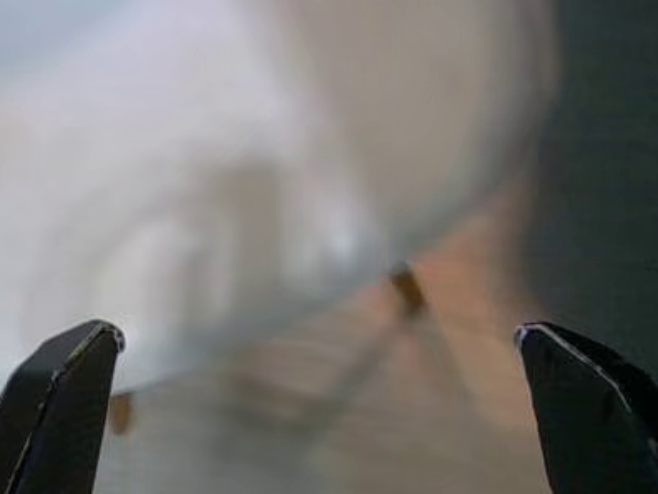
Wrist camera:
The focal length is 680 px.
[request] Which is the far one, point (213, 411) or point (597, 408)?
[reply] point (213, 411)
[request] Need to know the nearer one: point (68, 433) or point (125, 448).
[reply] point (68, 433)
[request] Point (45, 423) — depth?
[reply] 3.1in
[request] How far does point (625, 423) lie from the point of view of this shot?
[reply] 3.3in
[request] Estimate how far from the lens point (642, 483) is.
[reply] 3.2in
